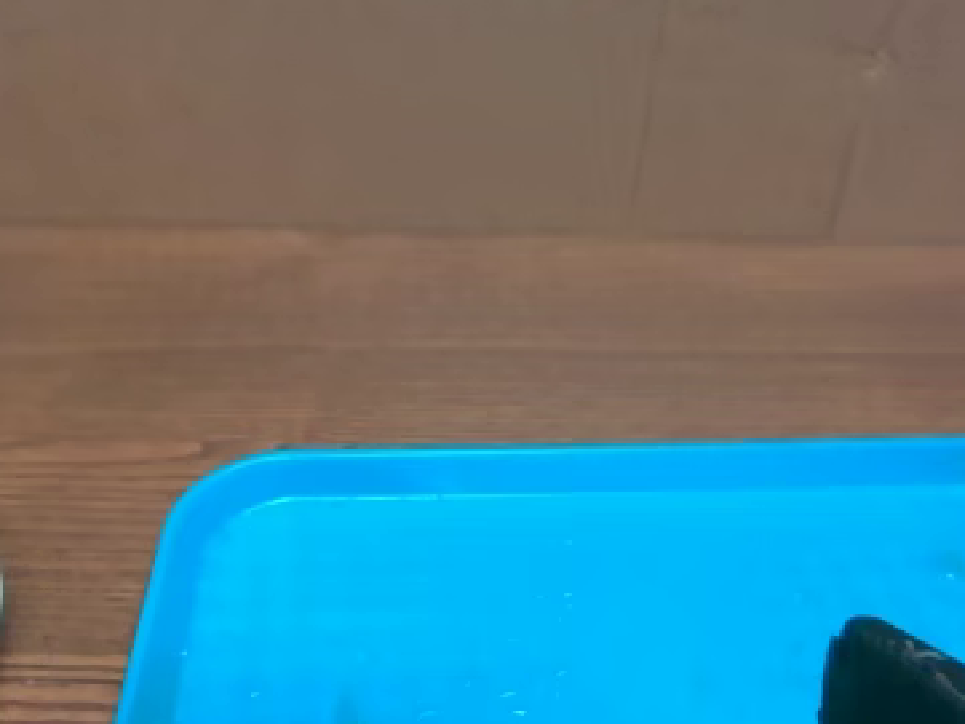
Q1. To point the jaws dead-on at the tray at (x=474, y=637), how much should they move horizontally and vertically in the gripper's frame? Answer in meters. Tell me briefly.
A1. Go 0.025 meters right and 0.150 meters down.

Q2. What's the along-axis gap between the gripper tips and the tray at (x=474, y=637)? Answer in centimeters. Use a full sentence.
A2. The along-axis distance from the fingertips to the tray at (x=474, y=637) works out to 15.6 centimeters.

